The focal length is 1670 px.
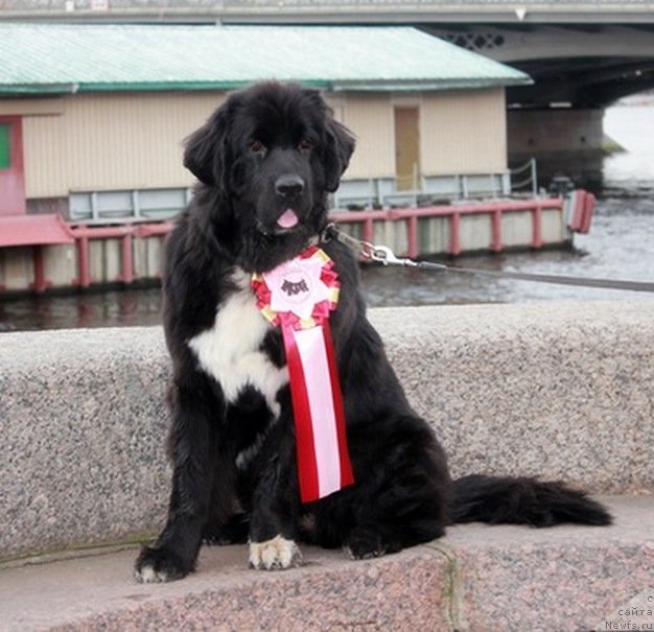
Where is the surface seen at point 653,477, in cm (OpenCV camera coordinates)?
(124, 61, 632)

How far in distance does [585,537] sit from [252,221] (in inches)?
59.2

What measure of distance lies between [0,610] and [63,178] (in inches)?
1456

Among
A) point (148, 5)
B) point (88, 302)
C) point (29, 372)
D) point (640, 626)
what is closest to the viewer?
point (640, 626)

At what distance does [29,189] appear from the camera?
4050 cm

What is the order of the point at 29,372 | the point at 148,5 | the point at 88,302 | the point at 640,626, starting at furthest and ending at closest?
the point at 148,5
the point at 88,302
the point at 29,372
the point at 640,626

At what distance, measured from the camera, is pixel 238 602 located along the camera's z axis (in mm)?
5016

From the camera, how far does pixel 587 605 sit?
5.35 metres

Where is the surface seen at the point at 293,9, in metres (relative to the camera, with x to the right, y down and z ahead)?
(-1.33, -11.95, 65.06)

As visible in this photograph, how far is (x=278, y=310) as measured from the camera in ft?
17.0

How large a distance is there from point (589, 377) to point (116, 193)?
3645cm

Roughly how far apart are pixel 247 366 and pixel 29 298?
114 feet

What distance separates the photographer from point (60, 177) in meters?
41.1

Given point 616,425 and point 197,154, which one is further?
point 616,425

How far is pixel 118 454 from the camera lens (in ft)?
18.7

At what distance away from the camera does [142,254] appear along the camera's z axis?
40.2 metres

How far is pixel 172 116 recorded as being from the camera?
42.7 metres

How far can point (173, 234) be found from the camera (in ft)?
17.5

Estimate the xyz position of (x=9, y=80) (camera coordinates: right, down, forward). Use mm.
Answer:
(-7452, -5524, 39156)

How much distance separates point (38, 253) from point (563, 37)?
3919 cm

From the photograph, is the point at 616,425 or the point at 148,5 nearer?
the point at 616,425

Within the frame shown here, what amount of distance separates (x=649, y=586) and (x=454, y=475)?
3.20 feet

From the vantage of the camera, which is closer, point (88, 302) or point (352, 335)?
point (352, 335)
